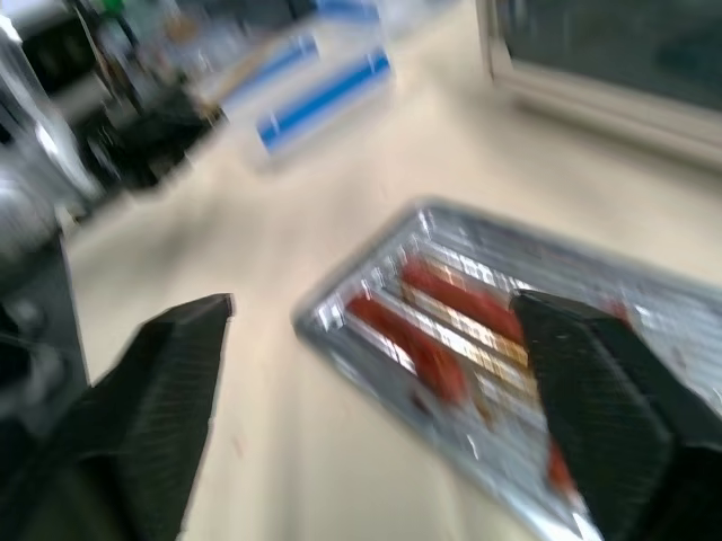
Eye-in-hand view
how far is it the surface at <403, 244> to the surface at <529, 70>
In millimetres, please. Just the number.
165
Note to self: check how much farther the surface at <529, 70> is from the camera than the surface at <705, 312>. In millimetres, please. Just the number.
118
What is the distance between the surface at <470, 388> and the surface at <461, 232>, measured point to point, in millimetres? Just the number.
112
